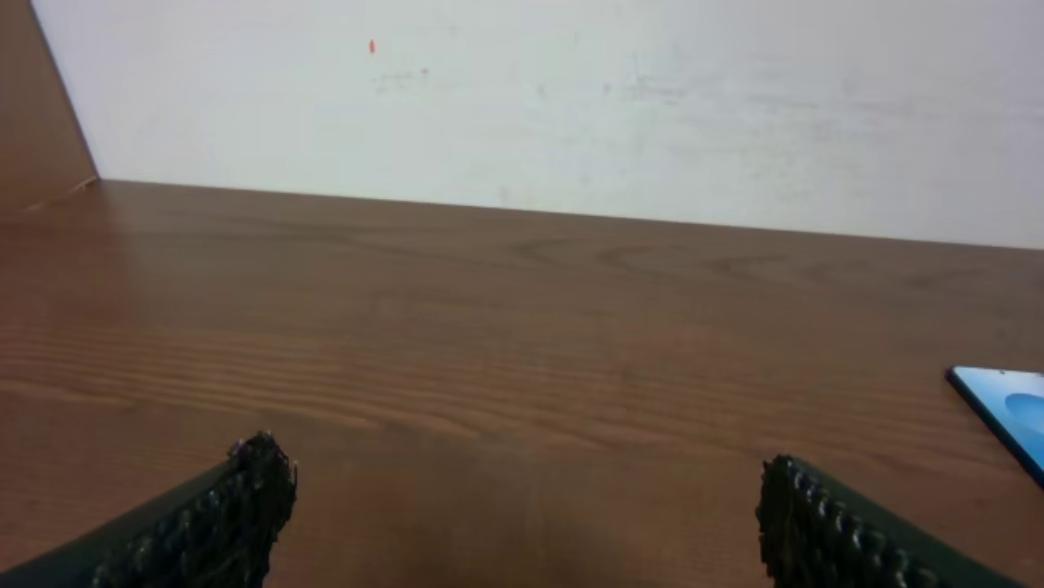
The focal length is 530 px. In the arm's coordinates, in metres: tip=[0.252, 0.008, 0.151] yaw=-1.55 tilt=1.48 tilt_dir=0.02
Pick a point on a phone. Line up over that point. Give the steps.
Phone: pixel (1002, 392)
Going straight down, the gripper lands: below the image
Error right in the image ≈ 0.344 m
Error up in the image ≈ 0.218 m
Image right, in the arm's axes = (cos(yaw), sin(yaw)) = (cos(-1.55), sin(-1.55)) = (0.021, -1.000)
Image up, in the arm's axes = (-sin(yaw), cos(yaw)) = (1.000, 0.021)
Move = error right · image right + error up · image up = 0.344 · (0.021, -1.000) + 0.218 · (1.000, 0.021) = (0.225, -0.339) m
Target = tip + move = (0.252, 0.008) + (0.225, -0.339) = (0.477, -0.331) m
Length of the move = √(0.225² + (-0.339)²) = 0.407 m
Lined up already (within 0.02 m)? 0.407 ≥ 0.02, so no
